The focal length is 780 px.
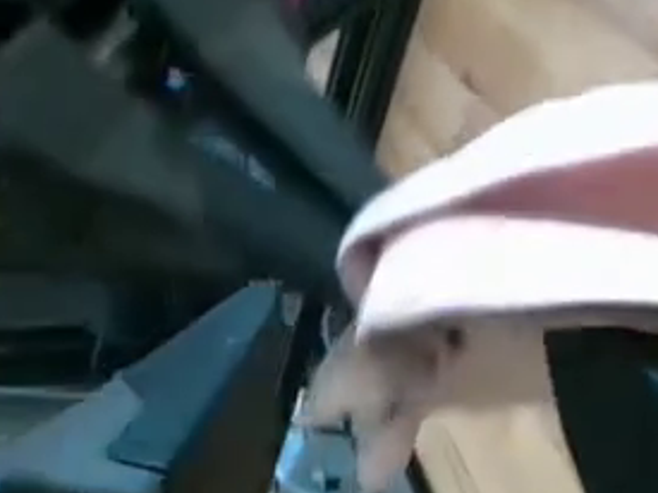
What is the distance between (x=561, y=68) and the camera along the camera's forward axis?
335 mm

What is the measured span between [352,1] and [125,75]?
1.107 ft

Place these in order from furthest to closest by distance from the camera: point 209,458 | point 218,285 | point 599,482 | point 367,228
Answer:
1. point 218,285
2. point 367,228
3. point 599,482
4. point 209,458

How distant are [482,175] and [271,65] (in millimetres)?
49

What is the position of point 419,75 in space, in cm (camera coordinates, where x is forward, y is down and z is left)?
(47.5, -10.7, -5.7)

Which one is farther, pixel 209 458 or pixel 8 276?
pixel 8 276

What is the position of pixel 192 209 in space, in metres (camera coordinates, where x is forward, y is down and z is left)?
(0.126, -0.006, 0.022)

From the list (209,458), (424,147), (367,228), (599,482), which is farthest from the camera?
(424,147)

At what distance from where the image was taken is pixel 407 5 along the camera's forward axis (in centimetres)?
48.2

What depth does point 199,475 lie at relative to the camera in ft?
0.224

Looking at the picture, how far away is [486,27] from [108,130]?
1.023 feet

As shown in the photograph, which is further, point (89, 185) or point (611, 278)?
point (89, 185)

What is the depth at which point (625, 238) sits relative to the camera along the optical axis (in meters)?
0.088

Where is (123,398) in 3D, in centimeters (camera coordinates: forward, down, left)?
(7.1, 1.3, 1.8)

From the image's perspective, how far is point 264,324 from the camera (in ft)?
0.291

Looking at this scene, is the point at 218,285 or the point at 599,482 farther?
the point at 218,285

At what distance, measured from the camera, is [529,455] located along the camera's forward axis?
0.341m

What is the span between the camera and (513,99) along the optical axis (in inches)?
14.60

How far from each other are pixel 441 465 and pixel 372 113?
231 mm

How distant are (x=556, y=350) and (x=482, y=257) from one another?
0.055ft

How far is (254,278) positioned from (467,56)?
318 millimetres

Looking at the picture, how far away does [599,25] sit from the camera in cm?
31.2

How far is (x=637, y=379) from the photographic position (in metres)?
0.080
